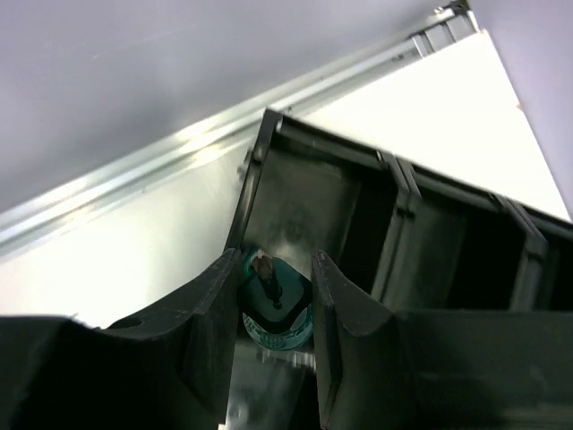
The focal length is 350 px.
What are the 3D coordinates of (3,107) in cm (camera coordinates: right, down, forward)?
(-23.1, -9.0, 27.9)

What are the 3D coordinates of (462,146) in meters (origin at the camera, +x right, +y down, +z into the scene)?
(0.178, -0.075, 0.357)

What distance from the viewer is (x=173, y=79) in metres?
0.306

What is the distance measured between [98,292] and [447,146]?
1.158 ft

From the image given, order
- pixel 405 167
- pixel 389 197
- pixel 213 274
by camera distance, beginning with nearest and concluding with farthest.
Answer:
pixel 213 274, pixel 389 197, pixel 405 167

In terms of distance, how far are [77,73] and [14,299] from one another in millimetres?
193

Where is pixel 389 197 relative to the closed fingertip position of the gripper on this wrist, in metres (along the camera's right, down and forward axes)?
(0.084, -0.033, 0.121)

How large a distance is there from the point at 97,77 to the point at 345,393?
1.068 ft

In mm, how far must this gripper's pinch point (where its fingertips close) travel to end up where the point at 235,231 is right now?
91

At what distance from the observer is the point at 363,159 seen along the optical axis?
0.943 ft

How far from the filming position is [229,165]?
0.314 metres

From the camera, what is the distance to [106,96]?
0.969 feet

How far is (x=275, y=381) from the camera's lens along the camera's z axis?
31.2 cm

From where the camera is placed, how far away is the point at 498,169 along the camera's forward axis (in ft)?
1.198

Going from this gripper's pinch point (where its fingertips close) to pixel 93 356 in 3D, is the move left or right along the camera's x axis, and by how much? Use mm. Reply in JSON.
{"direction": "left", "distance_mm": 19}

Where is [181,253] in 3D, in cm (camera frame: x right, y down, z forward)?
(-9.3, 3.0, 30.3)

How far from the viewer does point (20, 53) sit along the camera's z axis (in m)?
0.283

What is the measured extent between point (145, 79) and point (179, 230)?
0.442ft

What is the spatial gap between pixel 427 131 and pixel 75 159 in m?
0.326

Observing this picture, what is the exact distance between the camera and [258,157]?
9.43 inches

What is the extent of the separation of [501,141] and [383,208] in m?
0.192

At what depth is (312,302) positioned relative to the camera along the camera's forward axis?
0.141 m

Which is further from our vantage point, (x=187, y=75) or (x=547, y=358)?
(x=187, y=75)

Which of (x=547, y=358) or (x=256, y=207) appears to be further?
(x=256, y=207)

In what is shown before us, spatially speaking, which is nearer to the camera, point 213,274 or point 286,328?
point 213,274

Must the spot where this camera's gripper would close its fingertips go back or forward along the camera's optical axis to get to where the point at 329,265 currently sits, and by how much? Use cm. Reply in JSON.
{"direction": "back", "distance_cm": 2.7}

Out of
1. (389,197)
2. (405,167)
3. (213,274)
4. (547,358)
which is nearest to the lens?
(547,358)
